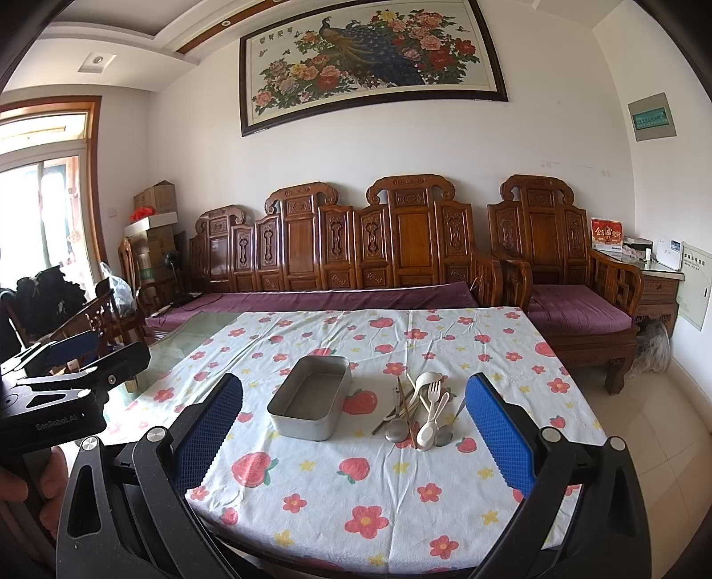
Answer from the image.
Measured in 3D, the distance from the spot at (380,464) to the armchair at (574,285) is 1548 mm.
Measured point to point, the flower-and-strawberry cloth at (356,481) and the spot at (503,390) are 350 mm apart.
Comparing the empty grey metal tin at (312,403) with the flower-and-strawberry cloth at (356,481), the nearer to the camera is the flower-and-strawberry cloth.
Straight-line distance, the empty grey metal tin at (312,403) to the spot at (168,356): 599 mm.
